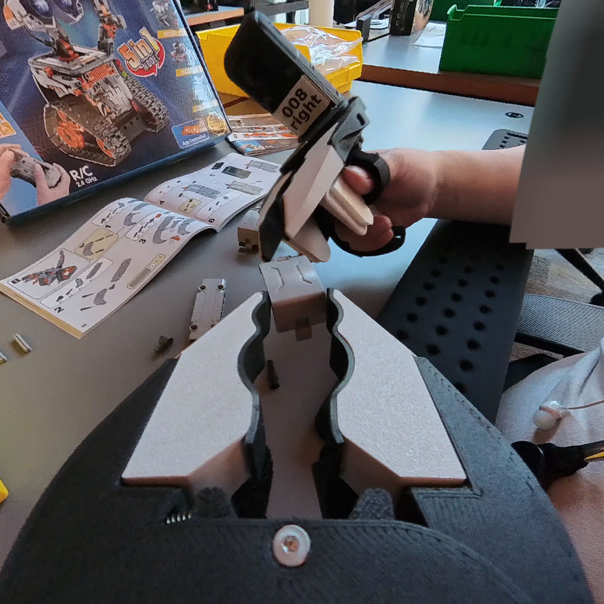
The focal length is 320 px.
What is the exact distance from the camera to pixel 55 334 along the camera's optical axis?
265 mm

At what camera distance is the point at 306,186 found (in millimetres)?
180

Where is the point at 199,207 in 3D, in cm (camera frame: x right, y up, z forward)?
(-12.5, 11.3, 39.4)

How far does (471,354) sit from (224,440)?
0.212 meters

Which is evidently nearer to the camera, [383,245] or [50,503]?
[50,503]

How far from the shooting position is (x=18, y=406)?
8.63 inches

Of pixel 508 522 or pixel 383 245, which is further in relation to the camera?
pixel 383 245

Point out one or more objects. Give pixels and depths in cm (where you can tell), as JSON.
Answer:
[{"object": "flat grey plate", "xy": [206, 307], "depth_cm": 27.9}, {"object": "kit box", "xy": [56, 61], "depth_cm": 36.2}, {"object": "tabletop", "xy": [43, 387], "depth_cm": 23.0}, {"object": "open instruction booklet", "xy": [134, 247], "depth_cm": 33.3}, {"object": "small black pin", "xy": [271, 375]}]

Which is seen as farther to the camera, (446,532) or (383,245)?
(383,245)

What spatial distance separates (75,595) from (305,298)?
111 millimetres

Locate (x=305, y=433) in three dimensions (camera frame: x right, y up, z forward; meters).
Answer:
(0.002, -0.087, 0.207)

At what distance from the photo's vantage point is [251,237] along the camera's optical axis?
1.118ft

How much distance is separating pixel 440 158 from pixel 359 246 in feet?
0.377

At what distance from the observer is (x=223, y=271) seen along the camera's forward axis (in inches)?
12.76

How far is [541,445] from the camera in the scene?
0.193m

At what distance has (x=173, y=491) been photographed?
5.9 centimetres

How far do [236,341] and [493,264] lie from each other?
0.938 ft

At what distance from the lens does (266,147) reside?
53.7cm
